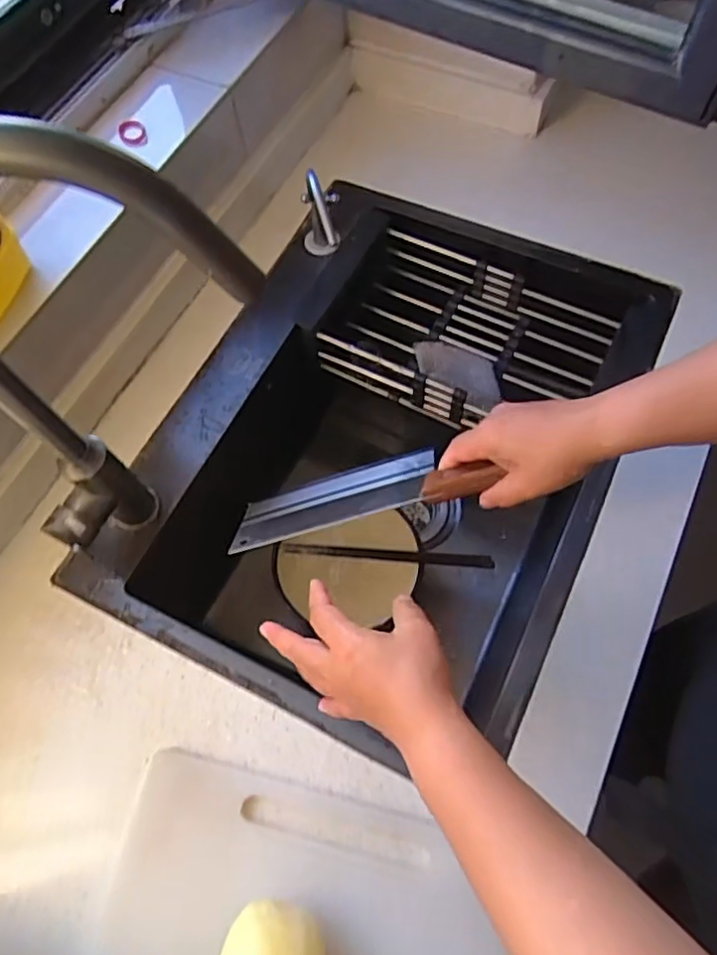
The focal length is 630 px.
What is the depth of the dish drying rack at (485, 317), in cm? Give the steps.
Edge pixels: (353, 280), (591, 388)
Physical span ≈ 31.6 cm
Span in pixels = √((591 - 353)² + (388 - 280)²) = 261 px
Depth = focal length × physical span / span in pixels = 630 × 31.6 / 261 = 76.3 cm
